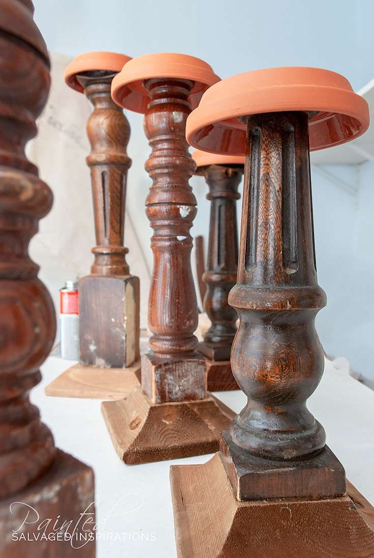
How far does the wooden base board @ x=165, y=427 lie from the point of view of this shot?
766 millimetres
What is the depth value of the point at x=6, y=230?
430 millimetres
If I'm looking through this camera, how far away is the terracotta saucer @ x=276, y=98?
551 millimetres
The terracotta saucer @ x=276, y=98 from the wooden candlestick @ x=172, y=283, distance?
297 millimetres
How much depth separates the point at x=3, y=104 from the point at x=171, y=282?
362 millimetres
From the camera, how far is the wooden candlestick @ x=172, y=283?
788 millimetres
Estimate the distance that separates the point at x=5, y=141 and the wooden base board @ x=165, y=427.
434 millimetres
